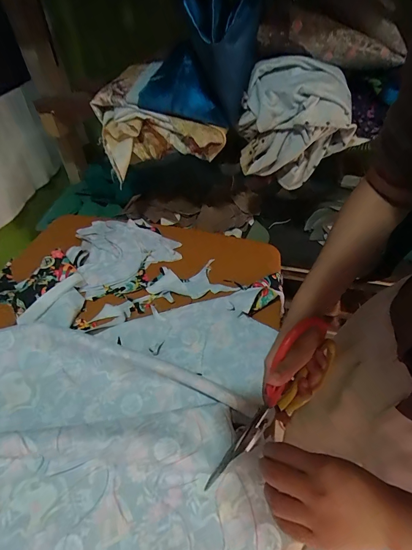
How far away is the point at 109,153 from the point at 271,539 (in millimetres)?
608

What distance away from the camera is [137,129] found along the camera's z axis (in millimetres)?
584

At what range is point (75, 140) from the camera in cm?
78.2

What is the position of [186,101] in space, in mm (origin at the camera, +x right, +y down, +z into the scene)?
(-33, -297, 549)

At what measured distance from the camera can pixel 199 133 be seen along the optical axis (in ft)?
1.803

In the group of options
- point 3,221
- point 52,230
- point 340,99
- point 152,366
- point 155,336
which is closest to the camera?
point 152,366

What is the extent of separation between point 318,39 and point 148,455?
0.650 meters

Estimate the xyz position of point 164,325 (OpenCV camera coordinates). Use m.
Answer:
(-0.061, 0.074, 0.474)

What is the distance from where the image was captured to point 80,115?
704mm

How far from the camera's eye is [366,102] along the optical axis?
55.4cm

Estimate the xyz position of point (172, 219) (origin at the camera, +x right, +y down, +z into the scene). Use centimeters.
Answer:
(-8.2, -13.4, 78.1)

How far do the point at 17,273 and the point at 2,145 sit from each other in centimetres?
33.5

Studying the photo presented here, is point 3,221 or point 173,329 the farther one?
point 3,221

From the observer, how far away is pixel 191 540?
31.3cm

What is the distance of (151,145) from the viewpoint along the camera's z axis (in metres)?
0.604

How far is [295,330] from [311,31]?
1.618ft

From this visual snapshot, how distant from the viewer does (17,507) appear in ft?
1.087

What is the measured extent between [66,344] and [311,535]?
336 millimetres

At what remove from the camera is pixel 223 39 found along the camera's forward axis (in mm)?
451

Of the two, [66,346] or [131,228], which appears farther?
[131,228]

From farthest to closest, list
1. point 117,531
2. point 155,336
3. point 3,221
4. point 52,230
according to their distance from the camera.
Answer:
point 3,221
point 52,230
point 155,336
point 117,531

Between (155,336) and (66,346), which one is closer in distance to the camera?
(66,346)

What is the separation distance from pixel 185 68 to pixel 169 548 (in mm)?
678
